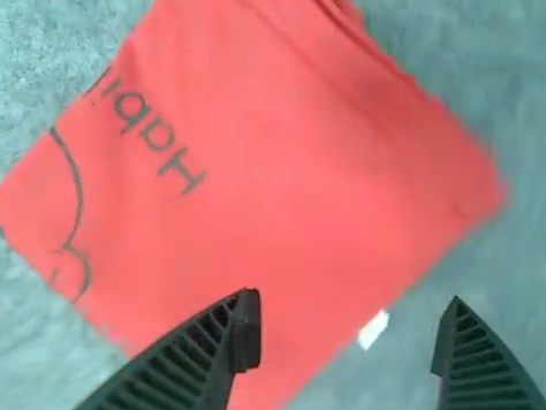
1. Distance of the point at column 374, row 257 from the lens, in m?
0.225 m.
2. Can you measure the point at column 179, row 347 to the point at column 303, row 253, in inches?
I'd say 4.9 in.
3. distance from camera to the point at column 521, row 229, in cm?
The camera is 22.0 cm from the point at column 521, row 229.
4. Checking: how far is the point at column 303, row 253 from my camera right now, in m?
Around 0.229 m.
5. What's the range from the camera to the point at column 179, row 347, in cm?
Approximately 10.9 cm.
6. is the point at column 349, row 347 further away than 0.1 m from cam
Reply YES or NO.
YES
